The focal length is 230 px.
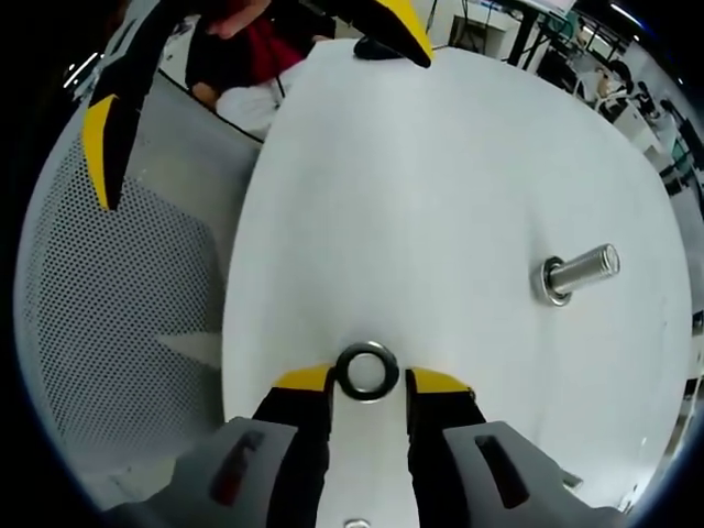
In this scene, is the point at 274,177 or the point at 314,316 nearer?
the point at 314,316

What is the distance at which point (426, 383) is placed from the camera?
0.090 metres

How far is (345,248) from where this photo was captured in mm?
143

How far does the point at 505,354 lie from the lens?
12.1 centimetres

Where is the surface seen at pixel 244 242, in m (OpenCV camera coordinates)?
(-0.079, -0.018, 0.146)

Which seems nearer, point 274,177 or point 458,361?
point 458,361

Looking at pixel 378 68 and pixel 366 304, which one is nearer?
pixel 366 304

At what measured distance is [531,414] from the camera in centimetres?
10.6

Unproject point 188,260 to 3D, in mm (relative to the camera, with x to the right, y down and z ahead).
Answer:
(-119, -6, 131)

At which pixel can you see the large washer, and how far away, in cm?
(366,371), 12.2 cm

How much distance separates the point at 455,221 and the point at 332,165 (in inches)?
3.82

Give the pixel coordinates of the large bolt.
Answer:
(578,273)

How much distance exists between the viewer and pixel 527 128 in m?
0.178

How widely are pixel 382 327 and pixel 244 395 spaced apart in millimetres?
98

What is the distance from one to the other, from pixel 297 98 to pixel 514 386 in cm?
31.5

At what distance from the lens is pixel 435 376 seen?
0.095 metres

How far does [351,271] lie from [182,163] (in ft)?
0.481

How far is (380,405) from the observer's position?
0.117 meters

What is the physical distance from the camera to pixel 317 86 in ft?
0.644
